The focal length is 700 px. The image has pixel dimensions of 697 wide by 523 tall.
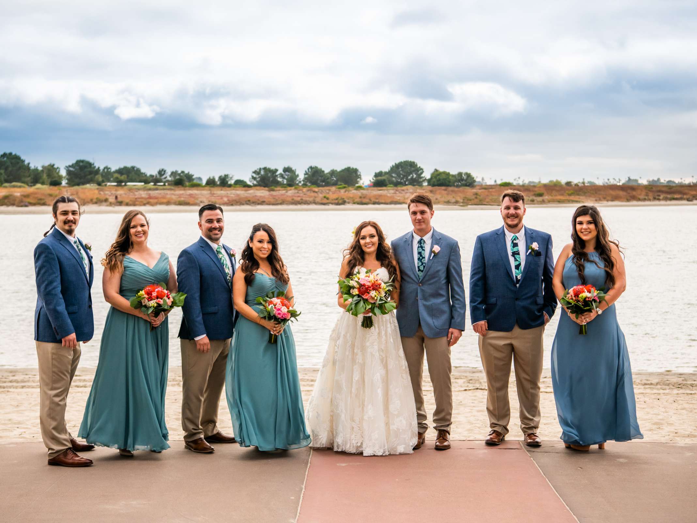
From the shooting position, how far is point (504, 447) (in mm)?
6014

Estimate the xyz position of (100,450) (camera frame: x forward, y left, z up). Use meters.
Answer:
(5.94, 2.12, -1.61)

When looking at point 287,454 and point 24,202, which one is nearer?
point 287,454

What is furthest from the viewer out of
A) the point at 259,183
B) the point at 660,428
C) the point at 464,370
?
the point at 259,183

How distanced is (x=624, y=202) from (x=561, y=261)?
59620 mm

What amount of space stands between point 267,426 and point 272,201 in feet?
171

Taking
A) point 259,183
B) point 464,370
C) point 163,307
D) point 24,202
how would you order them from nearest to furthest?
point 163,307 < point 464,370 < point 24,202 < point 259,183

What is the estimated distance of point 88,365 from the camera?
39.5 ft

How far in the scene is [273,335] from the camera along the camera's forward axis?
5.86 m

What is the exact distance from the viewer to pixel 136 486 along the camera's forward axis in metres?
5.01

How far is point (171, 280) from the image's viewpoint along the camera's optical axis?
6090 mm

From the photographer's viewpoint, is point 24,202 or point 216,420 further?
point 24,202

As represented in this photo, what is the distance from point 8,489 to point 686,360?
1157 cm

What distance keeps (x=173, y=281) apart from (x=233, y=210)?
5266cm

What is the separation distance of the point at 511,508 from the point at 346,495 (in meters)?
1.12

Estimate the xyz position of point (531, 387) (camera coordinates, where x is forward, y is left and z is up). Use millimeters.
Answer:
(6260, -1629, -1119)

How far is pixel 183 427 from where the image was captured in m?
6.00

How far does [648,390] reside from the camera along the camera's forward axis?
31.6 ft

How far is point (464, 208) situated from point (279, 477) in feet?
180

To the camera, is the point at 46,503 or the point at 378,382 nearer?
the point at 46,503

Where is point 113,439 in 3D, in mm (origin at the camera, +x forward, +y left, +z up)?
(5659, 1906, -1443)

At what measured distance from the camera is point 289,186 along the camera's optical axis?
6868 centimetres

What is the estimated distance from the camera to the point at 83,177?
70.3 m
